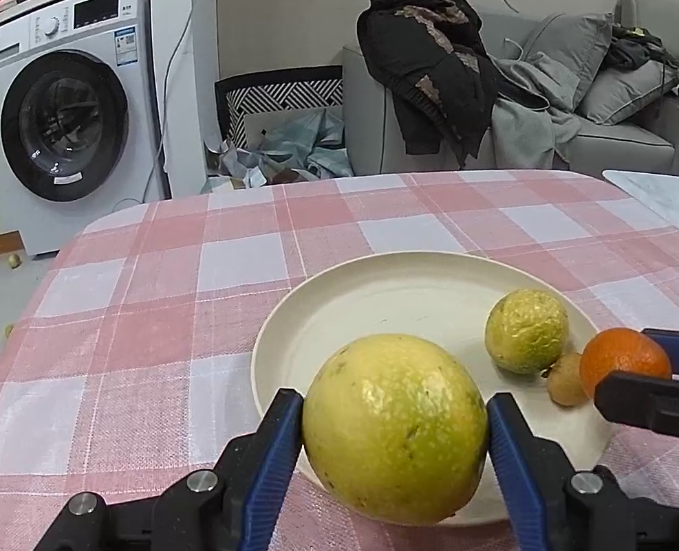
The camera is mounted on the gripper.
Prompt: What's the range from the camera to the small brown fruit @ column 567, row 379, in inches? Use a full sentence.
Response: From where the picture was taken, the small brown fruit @ column 567, row 379 is about 8.8 in away.

Prompt: I need to know which is nearer the camera, the point at column 509, row 543 or the cream plate @ column 378, row 299. Use a full sentence.
Response: Of the point at column 509, row 543 and the cream plate @ column 378, row 299, the lower depth value goes to the point at column 509, row 543.

Prompt: Pick the nearer of the big yellow-green citrus @ column 395, row 429 and the point at column 250, row 20. Use a full sentence.
Response: Checking the big yellow-green citrus @ column 395, row 429 against the point at column 250, row 20, the one with less depth is the big yellow-green citrus @ column 395, row 429.

Prompt: What's the distance from my viewpoint to the point at column 278, row 27, in inches? Use a full sentence.
Response: The range from the camera to the point at column 278, row 27 is 68.9 in.

Prompt: Please report the distance between the lens and the point at column 371, row 459. I need it in inches. Use a full sentence.
Response: Looking through the camera, the point at column 371, row 459 is about 3.8 in away.

Prompt: the point at column 584, row 229 further than 40 in from cam
Response: no

Prompt: Estimate depth: the point at column 525, row 142. I need it in inches. Use a full sentence.
Response: Measured from the camera, the point at column 525, row 142 is 50.4 in away.

